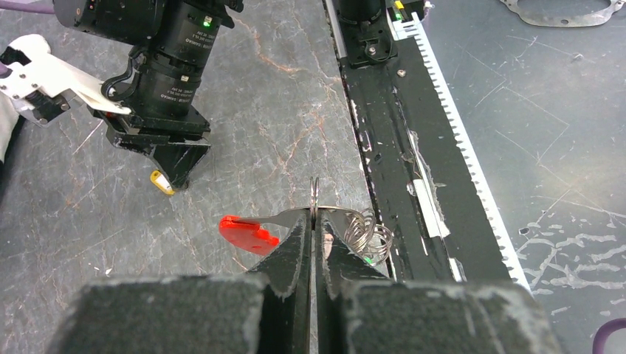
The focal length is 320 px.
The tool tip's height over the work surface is twenty-one centimetres.
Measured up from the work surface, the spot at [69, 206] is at zero centimetres.
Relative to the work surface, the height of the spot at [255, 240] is eighteen centimetres.
